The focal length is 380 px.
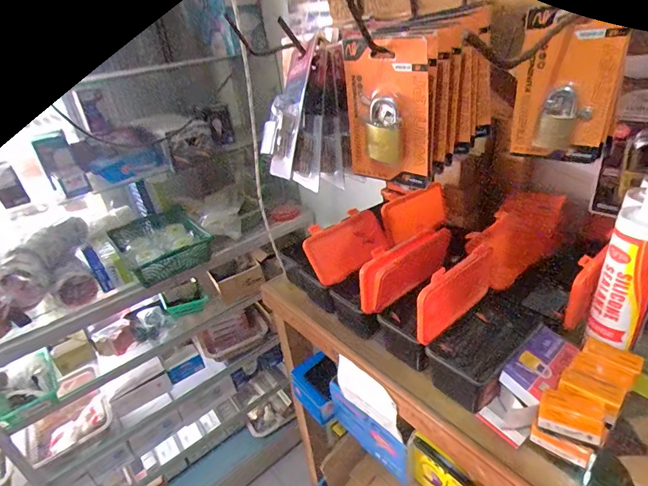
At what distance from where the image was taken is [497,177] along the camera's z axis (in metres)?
0.655

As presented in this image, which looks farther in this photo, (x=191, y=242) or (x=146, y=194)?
(x=146, y=194)

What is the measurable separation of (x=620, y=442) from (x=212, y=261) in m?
0.993

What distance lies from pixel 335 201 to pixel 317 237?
2.084 ft

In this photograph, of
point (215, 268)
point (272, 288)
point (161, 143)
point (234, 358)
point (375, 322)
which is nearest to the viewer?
point (375, 322)

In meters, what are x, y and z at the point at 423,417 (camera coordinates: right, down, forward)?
(0.117, 0.206, 0.449)

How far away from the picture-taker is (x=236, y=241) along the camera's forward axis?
1153 mm

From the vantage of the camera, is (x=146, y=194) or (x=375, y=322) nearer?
(x=375, y=322)

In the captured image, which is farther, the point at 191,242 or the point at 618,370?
the point at 191,242

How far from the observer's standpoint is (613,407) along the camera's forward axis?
14.25 inches

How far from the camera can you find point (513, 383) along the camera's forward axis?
41.0 centimetres

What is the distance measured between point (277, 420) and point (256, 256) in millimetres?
691

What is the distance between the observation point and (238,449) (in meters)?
1.465

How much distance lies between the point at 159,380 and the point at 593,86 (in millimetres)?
1310

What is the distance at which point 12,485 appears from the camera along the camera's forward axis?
101.1 cm

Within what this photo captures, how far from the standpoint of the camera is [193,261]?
1090 mm

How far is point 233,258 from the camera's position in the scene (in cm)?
118.6

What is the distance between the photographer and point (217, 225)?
43.49 inches

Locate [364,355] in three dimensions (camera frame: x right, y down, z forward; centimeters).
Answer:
(6.1, 16.7, 56.5)

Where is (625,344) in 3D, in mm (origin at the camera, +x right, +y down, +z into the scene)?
(326, 109, 410)

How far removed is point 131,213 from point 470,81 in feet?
4.144

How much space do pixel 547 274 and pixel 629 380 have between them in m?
0.219

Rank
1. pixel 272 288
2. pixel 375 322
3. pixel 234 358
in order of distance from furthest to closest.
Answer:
pixel 234 358 → pixel 272 288 → pixel 375 322
